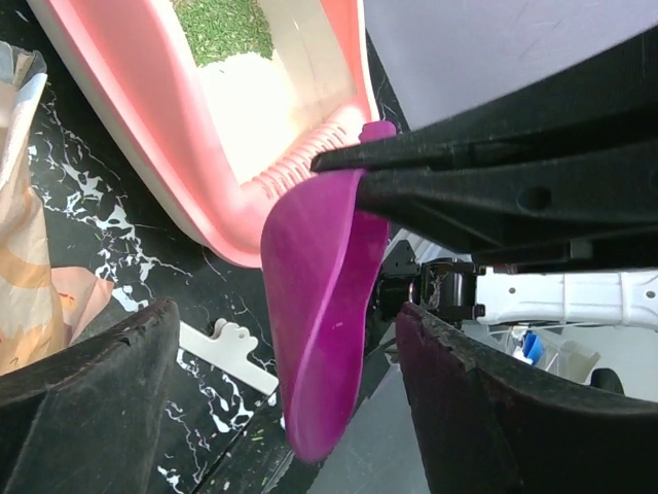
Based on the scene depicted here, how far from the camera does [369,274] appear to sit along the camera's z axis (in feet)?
0.630

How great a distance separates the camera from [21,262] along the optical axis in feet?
0.699

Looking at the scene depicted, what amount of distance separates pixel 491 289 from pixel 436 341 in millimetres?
432

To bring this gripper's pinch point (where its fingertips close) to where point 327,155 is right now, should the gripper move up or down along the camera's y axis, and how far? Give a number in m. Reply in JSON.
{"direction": "up", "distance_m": 0.055}

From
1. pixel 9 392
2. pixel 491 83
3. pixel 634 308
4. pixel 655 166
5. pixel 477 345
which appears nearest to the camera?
pixel 9 392

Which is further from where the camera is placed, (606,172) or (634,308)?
(634,308)

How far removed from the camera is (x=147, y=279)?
38.6 cm

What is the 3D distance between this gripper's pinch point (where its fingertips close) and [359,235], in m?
0.053

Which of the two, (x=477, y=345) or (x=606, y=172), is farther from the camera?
(x=606, y=172)

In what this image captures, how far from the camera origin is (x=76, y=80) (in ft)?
1.054

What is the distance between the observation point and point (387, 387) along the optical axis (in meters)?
0.628

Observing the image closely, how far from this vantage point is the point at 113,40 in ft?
0.922

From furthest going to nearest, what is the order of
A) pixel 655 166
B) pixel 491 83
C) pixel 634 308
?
pixel 491 83, pixel 634 308, pixel 655 166

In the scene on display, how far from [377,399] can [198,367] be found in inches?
11.32

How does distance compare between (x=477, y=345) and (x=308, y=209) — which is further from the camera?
(x=308, y=209)

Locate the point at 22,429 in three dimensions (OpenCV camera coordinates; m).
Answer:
(-0.043, 0.025, 0.058)

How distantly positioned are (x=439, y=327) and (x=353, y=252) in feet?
0.247

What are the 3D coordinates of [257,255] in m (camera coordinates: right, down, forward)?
(-0.061, 0.007, 0.373)

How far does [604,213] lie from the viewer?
0.434 ft

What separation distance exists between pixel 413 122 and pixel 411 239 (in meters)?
0.210

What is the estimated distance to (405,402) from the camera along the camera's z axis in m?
0.656

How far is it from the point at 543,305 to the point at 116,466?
1.566 feet

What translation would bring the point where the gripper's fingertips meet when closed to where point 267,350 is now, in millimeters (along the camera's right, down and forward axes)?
(-52, 93, 330)

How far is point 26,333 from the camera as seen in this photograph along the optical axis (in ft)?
0.710

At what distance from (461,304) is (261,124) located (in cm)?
30.4

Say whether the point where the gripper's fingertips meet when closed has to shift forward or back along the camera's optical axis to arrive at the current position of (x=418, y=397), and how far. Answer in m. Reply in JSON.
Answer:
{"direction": "back", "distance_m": 0.030}

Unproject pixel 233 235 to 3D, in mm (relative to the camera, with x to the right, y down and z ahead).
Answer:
(-76, -9, 350)
